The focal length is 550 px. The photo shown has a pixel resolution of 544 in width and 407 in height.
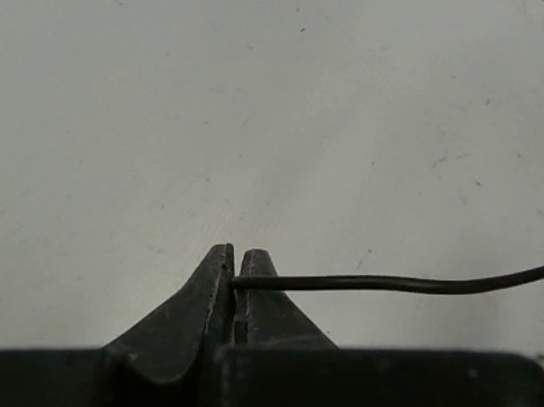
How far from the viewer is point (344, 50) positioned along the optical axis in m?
0.474

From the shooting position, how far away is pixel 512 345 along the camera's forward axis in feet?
1.326

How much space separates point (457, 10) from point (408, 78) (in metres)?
0.101

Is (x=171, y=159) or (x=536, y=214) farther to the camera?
(x=536, y=214)

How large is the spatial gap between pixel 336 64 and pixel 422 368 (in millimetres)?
454

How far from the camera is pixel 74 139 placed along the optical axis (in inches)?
15.68

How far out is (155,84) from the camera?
428 millimetres

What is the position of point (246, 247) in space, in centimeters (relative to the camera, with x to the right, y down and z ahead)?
(-1.8, 3.2, 39.3)

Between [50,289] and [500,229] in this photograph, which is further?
[500,229]

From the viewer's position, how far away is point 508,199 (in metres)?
0.450

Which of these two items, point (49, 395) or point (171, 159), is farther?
point (171, 159)

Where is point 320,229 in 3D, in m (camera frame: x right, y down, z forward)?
(0.036, 0.020, 0.409)

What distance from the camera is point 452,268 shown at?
0.417 metres

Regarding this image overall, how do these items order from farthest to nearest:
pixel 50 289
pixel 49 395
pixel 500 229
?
pixel 500 229 → pixel 50 289 → pixel 49 395

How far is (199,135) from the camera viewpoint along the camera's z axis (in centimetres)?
41.9

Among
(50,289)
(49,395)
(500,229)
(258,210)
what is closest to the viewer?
(49,395)

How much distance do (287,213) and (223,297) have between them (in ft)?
1.000

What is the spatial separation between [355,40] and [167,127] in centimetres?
18.6

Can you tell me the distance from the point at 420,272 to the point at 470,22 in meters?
0.256

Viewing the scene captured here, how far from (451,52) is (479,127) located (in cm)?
7.7

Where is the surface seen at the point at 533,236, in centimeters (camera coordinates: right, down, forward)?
(21.0, 2.7, 44.1)

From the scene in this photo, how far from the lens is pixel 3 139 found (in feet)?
1.273

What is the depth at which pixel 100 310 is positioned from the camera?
35.9 cm
